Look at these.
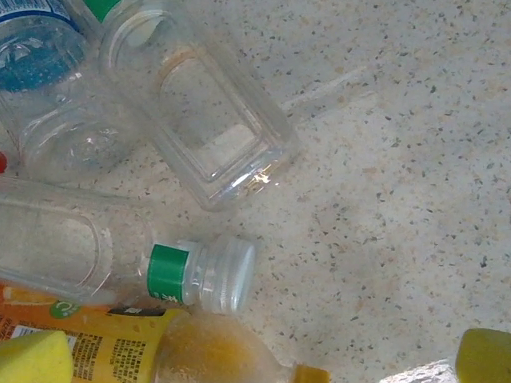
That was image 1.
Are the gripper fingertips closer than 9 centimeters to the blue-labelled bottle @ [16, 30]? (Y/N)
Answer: N
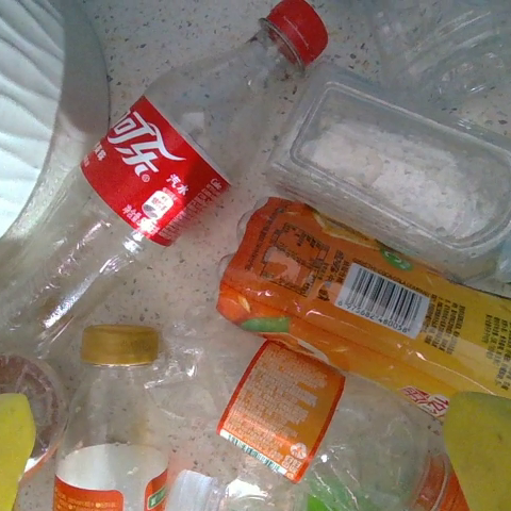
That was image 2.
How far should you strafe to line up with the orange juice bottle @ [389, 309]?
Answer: Probably 6.0 centimeters to the right.
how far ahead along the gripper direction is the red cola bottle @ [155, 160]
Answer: It's 11.5 centimeters.
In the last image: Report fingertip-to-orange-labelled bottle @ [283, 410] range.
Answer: 9.0 centimeters.
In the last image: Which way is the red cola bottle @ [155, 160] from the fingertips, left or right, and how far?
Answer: Best guess: 3.5 centimeters to the left.
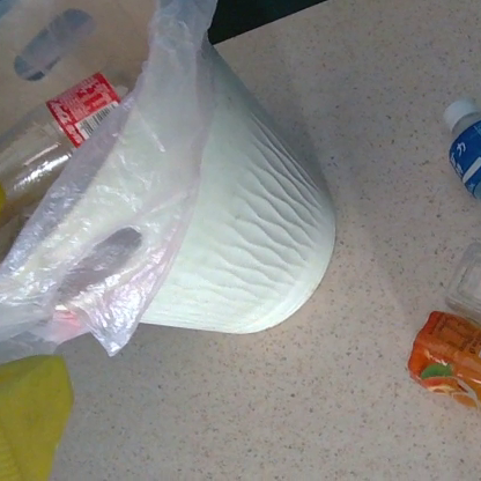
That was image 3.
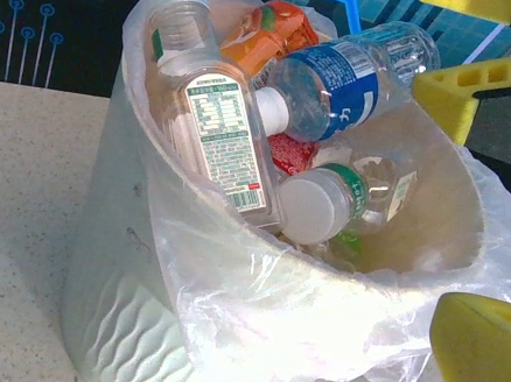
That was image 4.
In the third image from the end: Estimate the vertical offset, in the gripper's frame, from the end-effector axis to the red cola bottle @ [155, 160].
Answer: Shift 3.1 centimeters up to line up.
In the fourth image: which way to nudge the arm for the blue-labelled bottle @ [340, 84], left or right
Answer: Right!
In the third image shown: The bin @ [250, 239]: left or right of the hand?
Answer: The answer is left.
